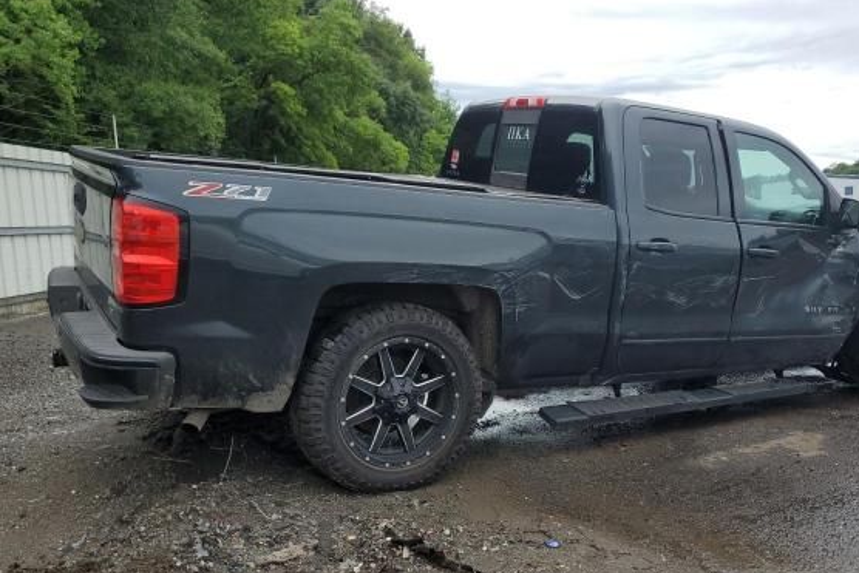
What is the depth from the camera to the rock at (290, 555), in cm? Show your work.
Edges: (258, 563), (315, 544)
Physical span across the view ≈ 24.1 cm
Span in pixels = sqrt((315 - 258)^2 + (563 - 544)^2) = 60 px
Focal length ≈ 830 px
Distance = focal length * physical span / span in pixels = 830 * 24.1 / 60 = 333.4 cm
